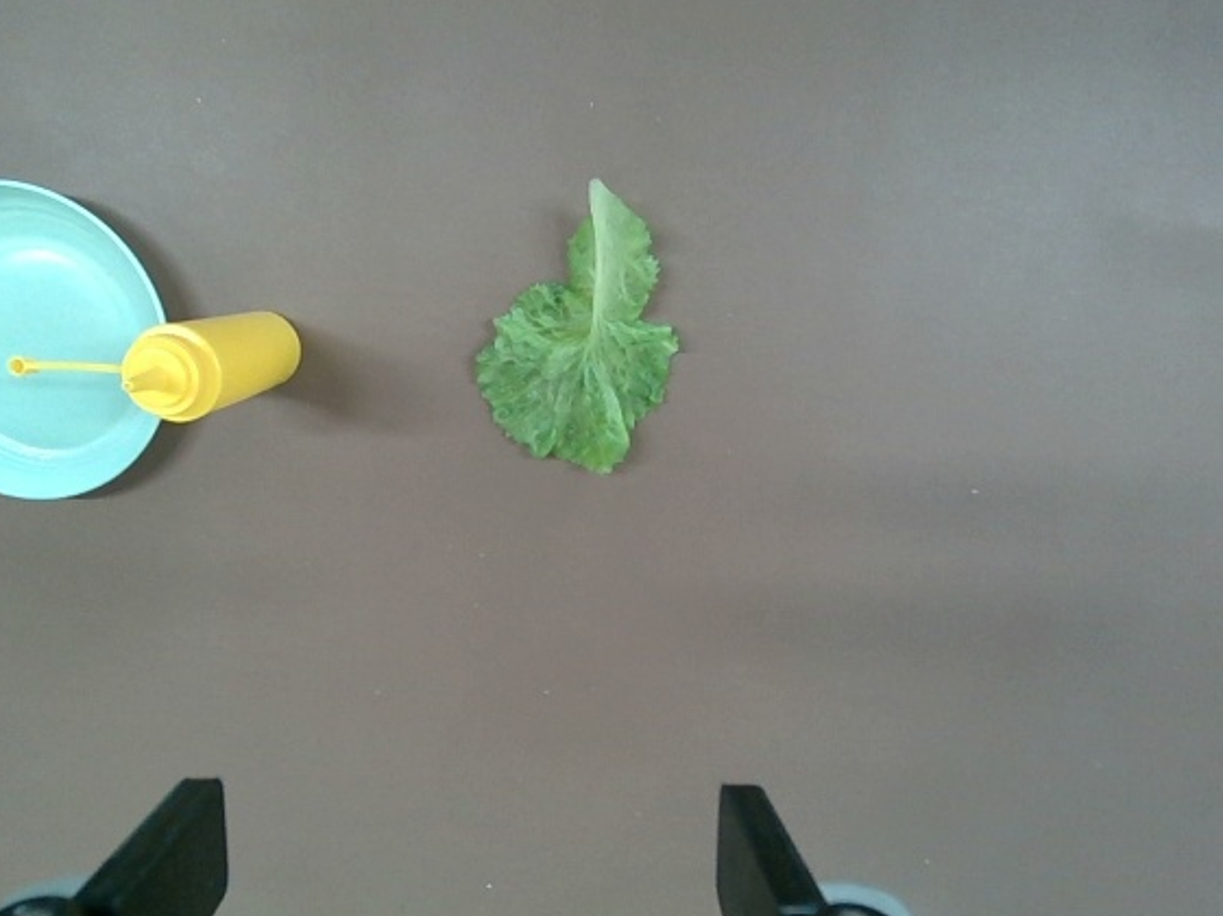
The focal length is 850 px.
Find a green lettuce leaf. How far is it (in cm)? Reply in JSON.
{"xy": [570, 374], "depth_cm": 52.8}
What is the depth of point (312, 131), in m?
0.510
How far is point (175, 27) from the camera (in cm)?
49.8
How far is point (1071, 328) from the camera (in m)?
0.517
